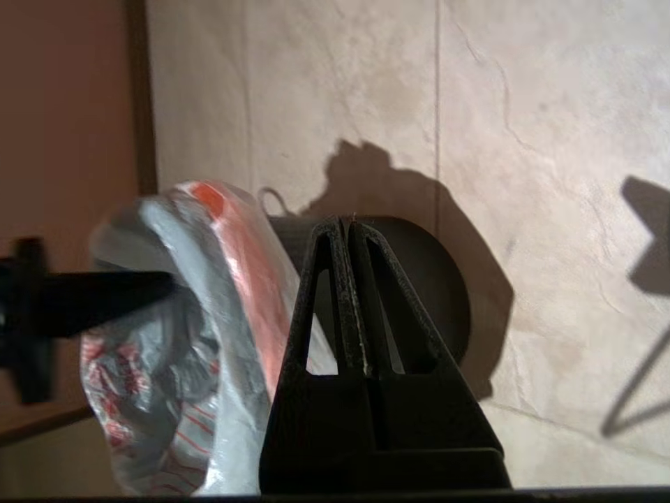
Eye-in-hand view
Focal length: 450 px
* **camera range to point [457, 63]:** 16.0 in
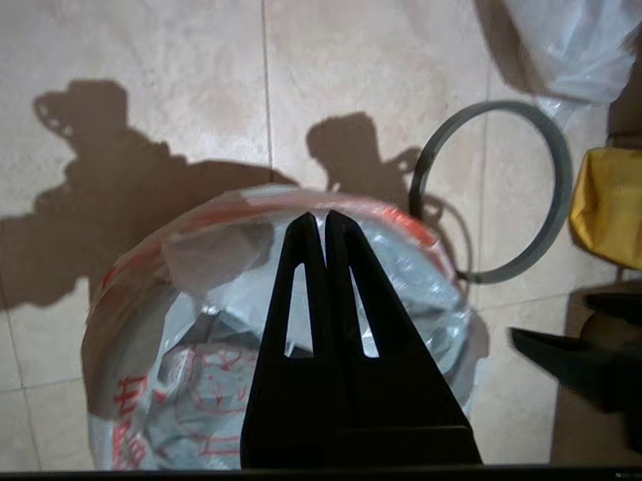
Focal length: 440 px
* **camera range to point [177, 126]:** 18.8 in
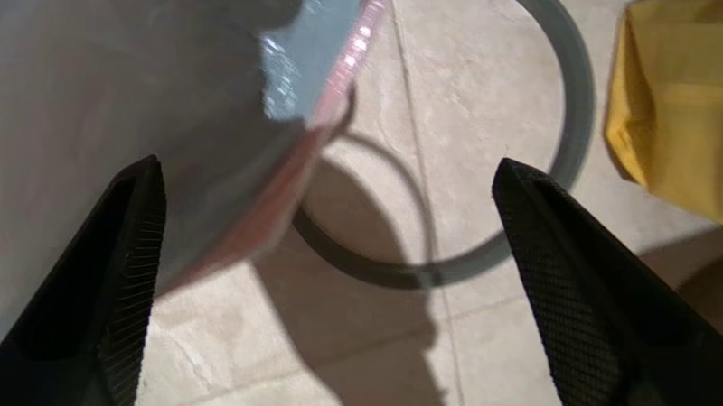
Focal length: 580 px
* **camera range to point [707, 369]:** 3.1 in
